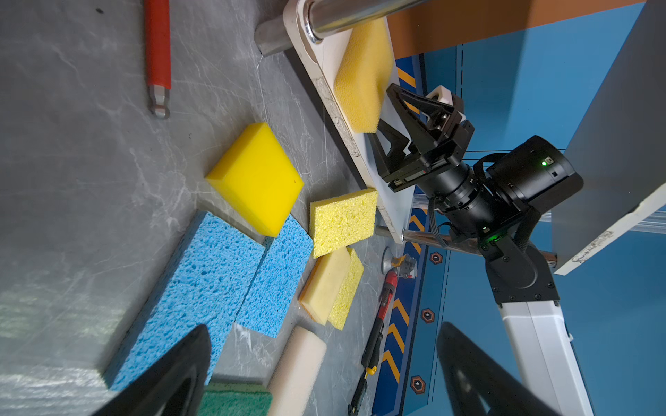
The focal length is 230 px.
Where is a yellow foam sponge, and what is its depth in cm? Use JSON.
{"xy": [253, 176], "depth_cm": 21.1}
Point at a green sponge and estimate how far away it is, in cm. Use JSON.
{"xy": [227, 399], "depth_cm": 21.9}
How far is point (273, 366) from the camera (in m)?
0.30
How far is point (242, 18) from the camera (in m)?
0.22
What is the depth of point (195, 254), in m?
0.18
